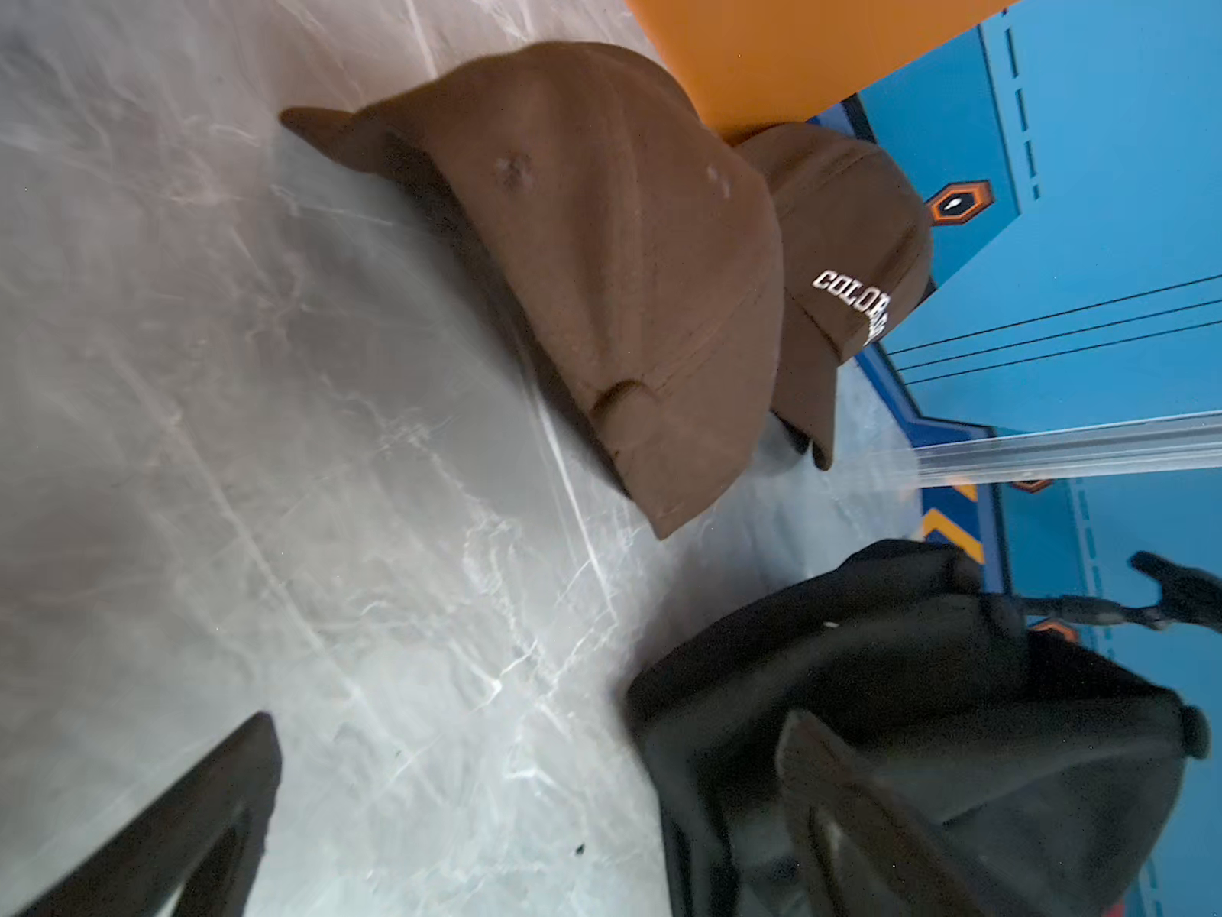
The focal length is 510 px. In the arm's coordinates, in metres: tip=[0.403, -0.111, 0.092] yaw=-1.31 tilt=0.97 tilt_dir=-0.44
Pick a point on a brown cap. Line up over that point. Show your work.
Brown cap: at (614, 205)
Going straight down, the gripper lands at: (356, 679)
Offset right in the image: about 0.008 m
Offset up in the image: about 0.100 m
Image right, in the arm's axes = (cos(yaw), sin(yaw)) = (cos(-1.31), sin(-1.31)) = (0.258, -0.966)
Image up, in the arm's axes = (-sin(yaw), cos(yaw)) = (0.966, 0.258)
Move = offset right * image right + offset up * image up = 0.008 * (0.258, -0.966) + 0.100 * (0.966, 0.258) = (0.099, 0.018) m
Goal = tip + move = (0.403, -0.111) + (0.099, 0.018) = (0.502, -0.093) m
Distance to move = sqrt(0.099^2 + 0.018^2) = 0.101 m
Lined up before the move (within 0.02 m)? 0.101 >= 0.02, so no
